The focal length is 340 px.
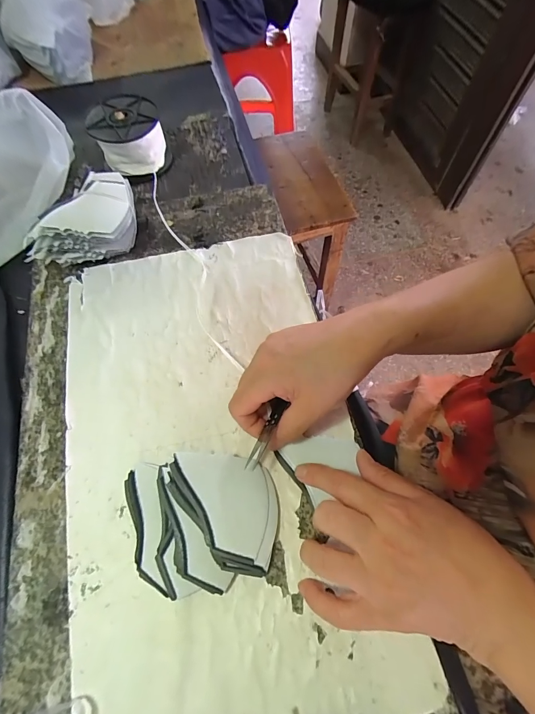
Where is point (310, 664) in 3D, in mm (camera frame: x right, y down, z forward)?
(30, 215, 226)

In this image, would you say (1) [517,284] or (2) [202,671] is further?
(1) [517,284]

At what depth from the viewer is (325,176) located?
2.635 feet

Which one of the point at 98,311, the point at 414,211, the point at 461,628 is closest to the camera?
the point at 461,628

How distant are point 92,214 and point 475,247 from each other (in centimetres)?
151.0

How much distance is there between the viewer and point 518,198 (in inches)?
62.05

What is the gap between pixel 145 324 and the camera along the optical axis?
354 millimetres

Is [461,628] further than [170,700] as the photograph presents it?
No

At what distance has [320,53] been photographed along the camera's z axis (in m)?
2.128

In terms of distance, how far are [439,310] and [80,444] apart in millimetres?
324

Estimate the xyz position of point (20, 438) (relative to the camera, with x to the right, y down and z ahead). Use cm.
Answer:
(-22.2, 7.4, 30.2)

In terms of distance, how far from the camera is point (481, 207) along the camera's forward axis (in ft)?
5.034

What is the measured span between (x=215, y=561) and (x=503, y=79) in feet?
5.187

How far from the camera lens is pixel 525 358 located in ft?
0.929

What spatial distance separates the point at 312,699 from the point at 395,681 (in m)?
0.058

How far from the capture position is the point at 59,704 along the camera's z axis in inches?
8.52

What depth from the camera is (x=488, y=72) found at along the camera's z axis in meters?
1.143

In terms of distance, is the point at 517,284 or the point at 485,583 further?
the point at 517,284

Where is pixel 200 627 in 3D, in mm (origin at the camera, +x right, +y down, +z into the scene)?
(-49, 196, 237)

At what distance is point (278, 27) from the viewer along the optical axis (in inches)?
45.09

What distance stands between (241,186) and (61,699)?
0.521 metres

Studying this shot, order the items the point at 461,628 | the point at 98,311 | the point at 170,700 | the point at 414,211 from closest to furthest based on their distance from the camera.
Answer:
the point at 461,628
the point at 170,700
the point at 98,311
the point at 414,211

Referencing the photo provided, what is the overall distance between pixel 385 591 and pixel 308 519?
0.080 m
